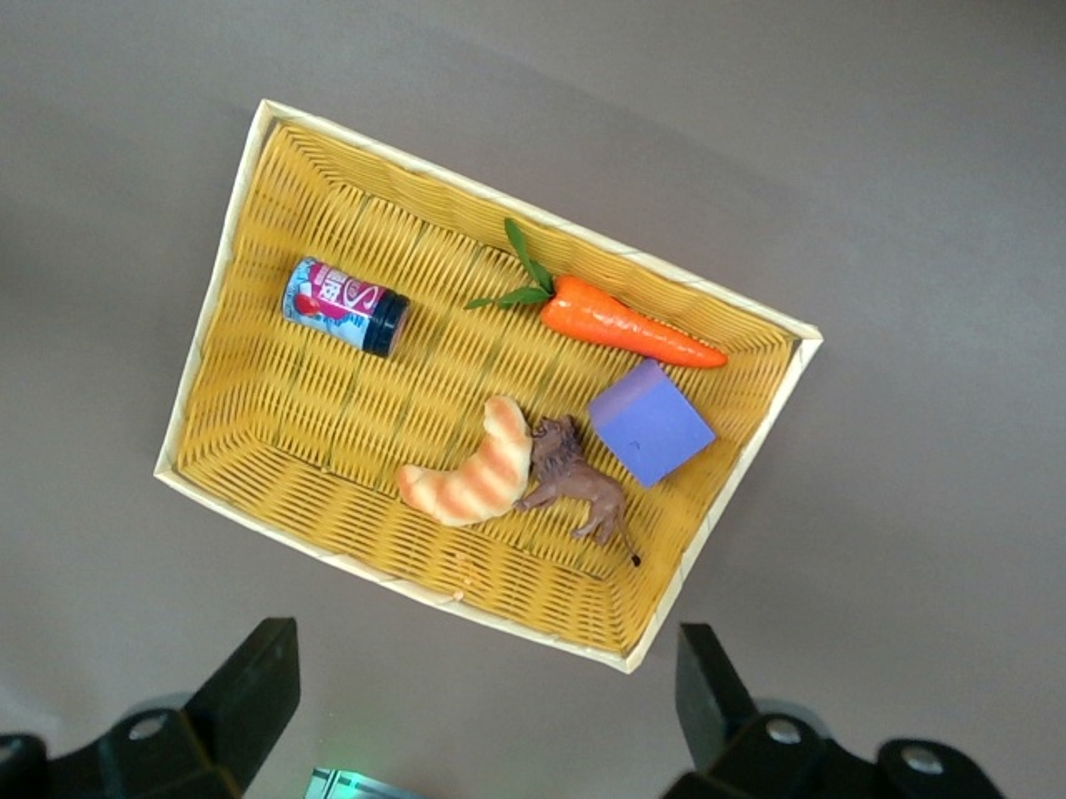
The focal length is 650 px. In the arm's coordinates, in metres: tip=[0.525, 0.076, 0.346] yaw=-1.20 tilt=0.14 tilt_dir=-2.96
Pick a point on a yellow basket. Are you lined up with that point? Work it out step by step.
Yellow basket: at (250, 333)
Spot straight below the gripper: (529, 369)
Error right in the picture ≈ -0.206 m
Error up in the picture ≈ 0.031 m
Picture right, in the arm's axes = (cos(yaw), sin(yaw)) = (cos(-1.20), sin(-1.20)) = (0.362, -0.932)
Picture up, in the arm's axes = (-sin(yaw), cos(yaw)) = (0.932, 0.362)
Move = error right × picture right + error up × picture up = -0.206 × (0.362, -0.932) + 0.031 × (0.932, 0.362) = (-0.046, 0.203) m
Goal = tip + move = (0.525, 0.076) + (-0.046, 0.203) = (0.479, 0.279) m
Distance to move = √((-0.046)² + 0.203²) = 0.208 m
Lined up (within 0.02 m)? 0.208 ≥ 0.02, so no
